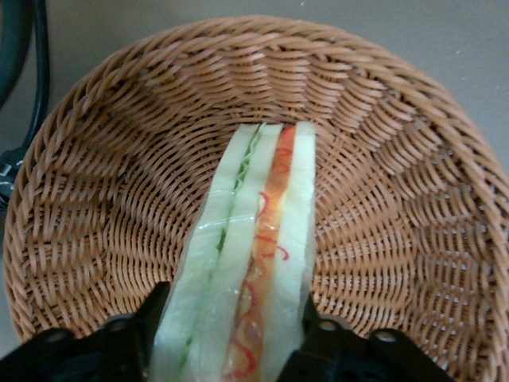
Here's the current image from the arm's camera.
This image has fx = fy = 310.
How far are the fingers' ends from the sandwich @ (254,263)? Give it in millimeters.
48

